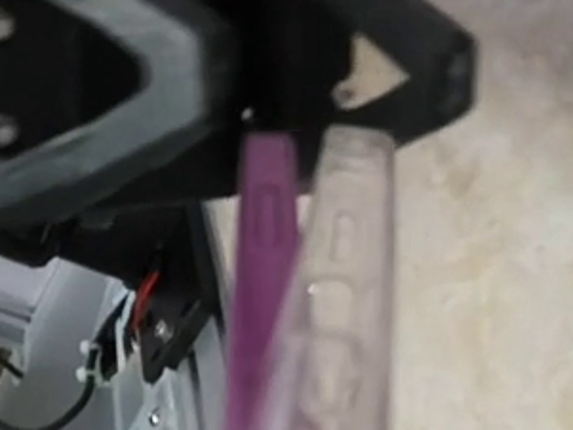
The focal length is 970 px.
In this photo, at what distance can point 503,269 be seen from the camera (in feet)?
1.002

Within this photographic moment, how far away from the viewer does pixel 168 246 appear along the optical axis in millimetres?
561

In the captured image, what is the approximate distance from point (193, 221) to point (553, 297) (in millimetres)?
298

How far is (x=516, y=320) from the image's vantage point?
29.1 cm

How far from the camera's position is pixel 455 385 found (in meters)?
0.305

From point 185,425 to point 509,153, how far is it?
23.3cm

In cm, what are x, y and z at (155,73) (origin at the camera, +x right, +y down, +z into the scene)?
(-2.1, -2.2, 15.1)

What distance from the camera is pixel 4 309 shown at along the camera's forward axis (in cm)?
84.9

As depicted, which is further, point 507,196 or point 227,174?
point 507,196

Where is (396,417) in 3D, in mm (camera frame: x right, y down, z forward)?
(38, 69, 327)

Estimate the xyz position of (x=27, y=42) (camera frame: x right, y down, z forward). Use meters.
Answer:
(-0.052, -0.035, 0.189)

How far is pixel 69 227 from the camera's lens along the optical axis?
1.752 feet

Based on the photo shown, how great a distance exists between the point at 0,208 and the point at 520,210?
179 millimetres

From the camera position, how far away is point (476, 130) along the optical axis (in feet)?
1.136

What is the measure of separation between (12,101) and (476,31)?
0.225 m

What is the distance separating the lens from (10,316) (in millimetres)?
850

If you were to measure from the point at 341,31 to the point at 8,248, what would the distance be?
0.348 m

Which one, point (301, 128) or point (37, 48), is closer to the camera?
point (37, 48)

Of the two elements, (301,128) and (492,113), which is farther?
(492,113)

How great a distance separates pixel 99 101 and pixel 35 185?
0.135 feet

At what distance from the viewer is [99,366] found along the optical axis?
621 millimetres

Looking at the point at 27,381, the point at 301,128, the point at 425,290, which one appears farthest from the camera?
the point at 27,381

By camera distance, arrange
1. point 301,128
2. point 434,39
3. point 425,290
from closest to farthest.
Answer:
point 434,39
point 301,128
point 425,290
